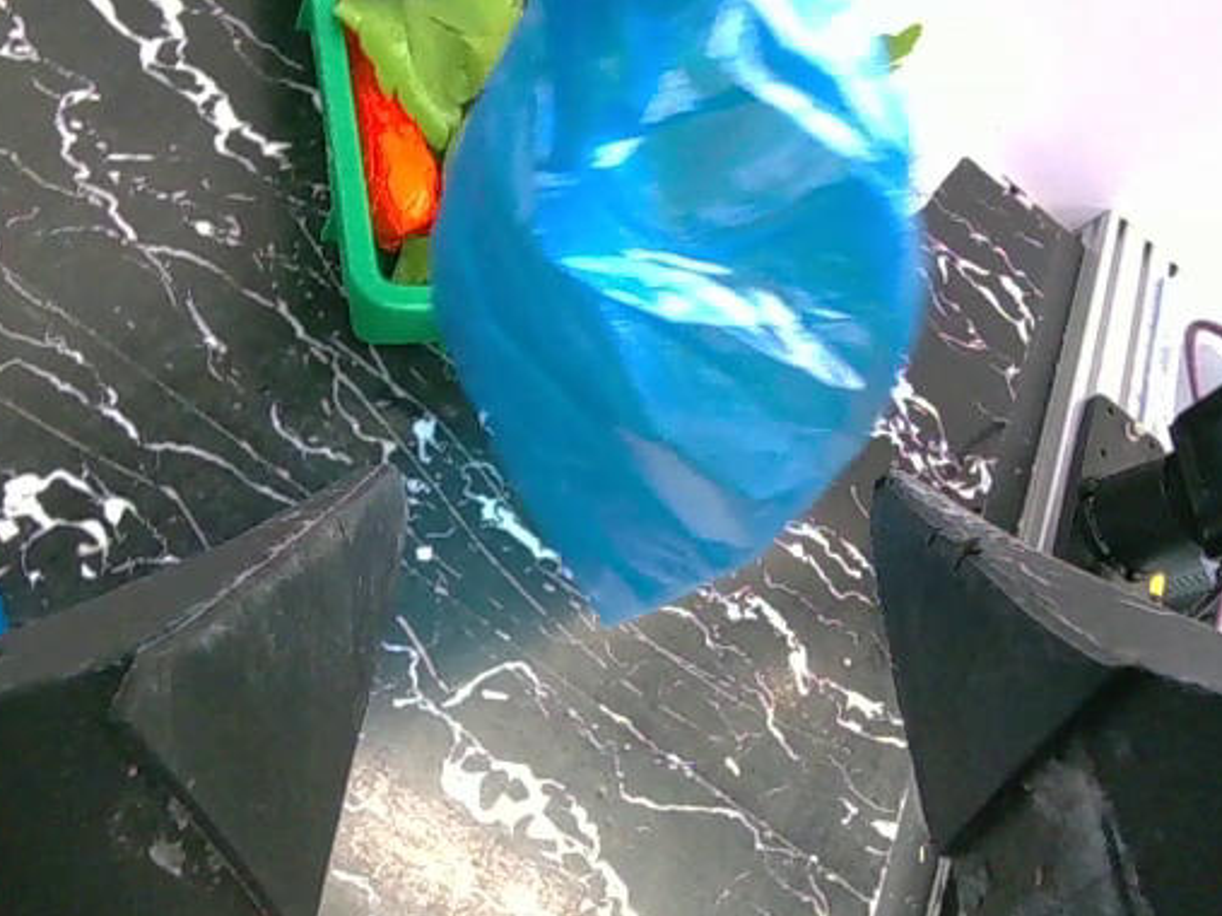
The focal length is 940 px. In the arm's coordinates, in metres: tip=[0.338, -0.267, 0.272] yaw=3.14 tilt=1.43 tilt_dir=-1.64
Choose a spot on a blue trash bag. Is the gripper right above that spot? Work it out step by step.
Blue trash bag: pixel (673, 249)
Going straight down, the gripper lands at: (332, 746)
Gap right in the image ≈ -0.011 m, after correcting for the viewing angle (in raw pixels, the point is right of the landing spot)
Gap up in the image ≈ 0.019 m
Image right, in the arm's axes = (cos(yaw), sin(yaw)) = (cos(3.14), sin(3.14)) = (-1.000, 0.002)
Image up, in the arm's axes = (-sin(yaw), cos(yaw)) = (-0.002, -1.000)
Move = gap right × image right + gap up × image up = -0.011 × (-1.000, 0.002) + 0.019 × (-0.002, -1.000) = (0.011, -0.019) m
Target = tip + move = (0.338, -0.267) + (0.011, -0.019) = (0.349, -0.286) m
Length of the move = √(0.011² + (-0.019)²) = 0.022 m
Lined up (within 0.02 m)? 0.022 ≥ 0.02, so no
